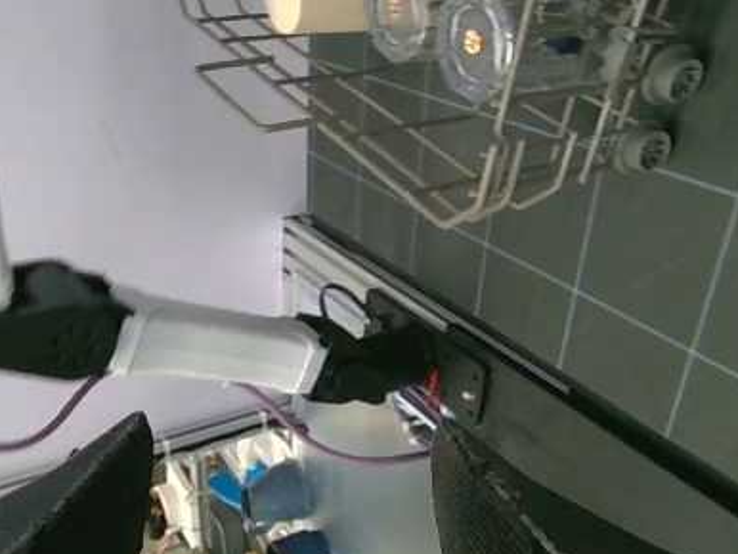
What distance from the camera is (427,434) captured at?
2.625 ft

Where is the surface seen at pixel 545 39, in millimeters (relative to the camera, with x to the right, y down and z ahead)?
(94, -127, 421)

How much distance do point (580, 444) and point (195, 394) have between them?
582 millimetres

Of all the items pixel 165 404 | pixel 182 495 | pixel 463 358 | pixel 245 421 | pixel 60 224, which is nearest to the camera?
pixel 463 358

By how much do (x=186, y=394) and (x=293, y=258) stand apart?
0.241 m

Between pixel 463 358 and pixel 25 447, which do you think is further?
pixel 25 447

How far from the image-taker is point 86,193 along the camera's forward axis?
841mm

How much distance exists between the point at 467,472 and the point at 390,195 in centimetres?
68.5

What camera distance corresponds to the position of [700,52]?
47.7cm

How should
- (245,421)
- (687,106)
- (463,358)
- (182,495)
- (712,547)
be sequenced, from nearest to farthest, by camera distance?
(687,106), (712,547), (463,358), (245,421), (182,495)

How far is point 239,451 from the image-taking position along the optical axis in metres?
1.306

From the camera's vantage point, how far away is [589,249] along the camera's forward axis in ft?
1.895

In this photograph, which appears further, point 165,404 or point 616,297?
point 165,404

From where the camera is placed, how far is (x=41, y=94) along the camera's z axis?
30.47 inches

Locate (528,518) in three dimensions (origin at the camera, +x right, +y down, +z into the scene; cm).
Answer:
(2.0, 3.0, 9.2)

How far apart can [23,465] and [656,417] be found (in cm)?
76.5

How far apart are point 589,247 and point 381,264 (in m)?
0.294

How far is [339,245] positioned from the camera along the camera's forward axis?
90.2 centimetres

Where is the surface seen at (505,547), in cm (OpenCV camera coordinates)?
(1.6, 3.2, 8.9)

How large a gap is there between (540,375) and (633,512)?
132mm

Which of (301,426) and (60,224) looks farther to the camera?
(301,426)

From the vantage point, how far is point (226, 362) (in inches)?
24.19

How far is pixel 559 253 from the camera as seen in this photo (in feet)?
1.983
